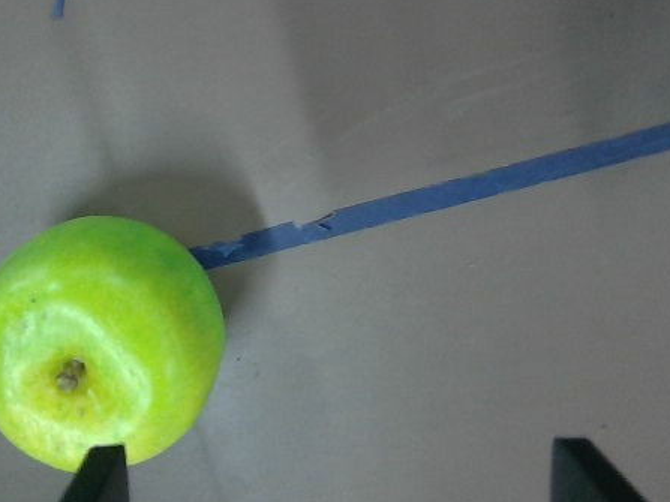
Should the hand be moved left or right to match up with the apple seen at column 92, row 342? The answer is left.
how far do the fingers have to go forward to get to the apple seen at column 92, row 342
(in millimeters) Something like 51 millimeters.
